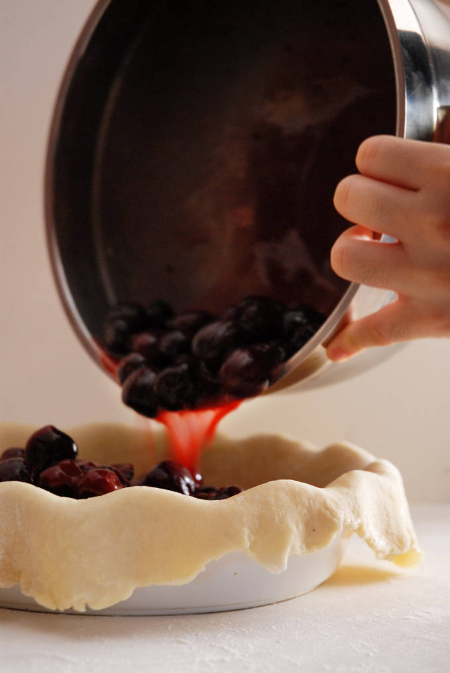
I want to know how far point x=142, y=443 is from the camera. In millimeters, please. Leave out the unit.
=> 463
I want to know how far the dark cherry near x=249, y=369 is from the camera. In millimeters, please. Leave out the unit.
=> 406
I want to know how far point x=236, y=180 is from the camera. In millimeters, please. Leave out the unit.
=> 480
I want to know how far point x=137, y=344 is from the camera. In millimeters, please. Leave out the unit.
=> 444
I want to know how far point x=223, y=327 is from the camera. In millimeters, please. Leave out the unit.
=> 423
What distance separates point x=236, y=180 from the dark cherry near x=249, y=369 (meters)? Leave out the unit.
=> 0.106
